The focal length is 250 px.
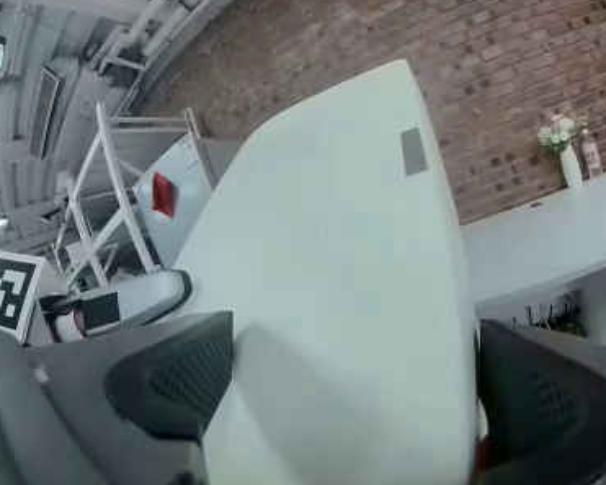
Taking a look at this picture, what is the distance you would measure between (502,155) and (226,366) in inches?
48.66

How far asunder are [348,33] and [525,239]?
1.23 meters

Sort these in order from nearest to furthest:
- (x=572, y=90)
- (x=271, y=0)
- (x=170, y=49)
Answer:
1. (x=572, y=90)
2. (x=271, y=0)
3. (x=170, y=49)

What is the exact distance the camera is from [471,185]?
3.090ft

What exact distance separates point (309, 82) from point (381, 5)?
0.54 metres

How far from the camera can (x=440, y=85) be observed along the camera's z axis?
33.42 inches

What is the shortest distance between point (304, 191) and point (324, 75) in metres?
1.27

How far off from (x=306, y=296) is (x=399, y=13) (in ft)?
4.46

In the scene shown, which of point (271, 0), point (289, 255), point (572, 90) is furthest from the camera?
point (271, 0)

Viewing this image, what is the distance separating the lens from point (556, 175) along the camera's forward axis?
72.2 centimetres

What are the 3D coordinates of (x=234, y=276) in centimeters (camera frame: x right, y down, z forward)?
(-3.4, 1.7, 12.6)

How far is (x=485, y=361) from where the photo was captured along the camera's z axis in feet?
0.21

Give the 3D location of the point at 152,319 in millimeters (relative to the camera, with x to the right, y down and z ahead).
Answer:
(-99, 52, 156)

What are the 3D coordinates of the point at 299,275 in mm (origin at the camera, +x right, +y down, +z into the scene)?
(-1, 14, 104)

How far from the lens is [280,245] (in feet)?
0.38

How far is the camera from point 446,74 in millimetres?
815

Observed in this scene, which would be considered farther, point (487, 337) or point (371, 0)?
point (371, 0)

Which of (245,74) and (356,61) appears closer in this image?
(356,61)

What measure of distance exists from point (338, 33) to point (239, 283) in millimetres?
1372

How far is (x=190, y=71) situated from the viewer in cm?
151.4

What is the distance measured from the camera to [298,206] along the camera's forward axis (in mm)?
122

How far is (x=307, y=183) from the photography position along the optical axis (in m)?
0.13

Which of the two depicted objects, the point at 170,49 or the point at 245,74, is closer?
the point at 245,74
